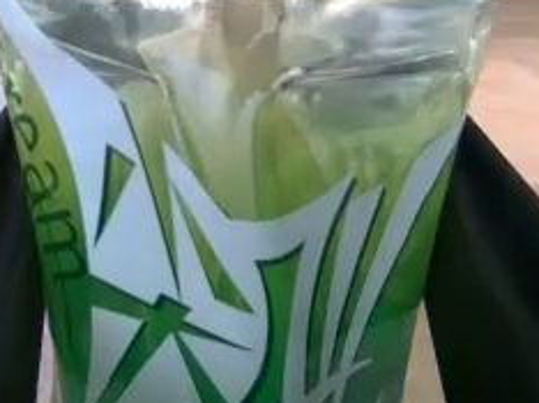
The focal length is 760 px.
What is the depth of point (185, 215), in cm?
8.1
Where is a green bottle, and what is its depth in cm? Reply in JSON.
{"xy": [236, 178], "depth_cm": 7.8}
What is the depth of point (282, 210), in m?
0.080
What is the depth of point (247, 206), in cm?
8.0
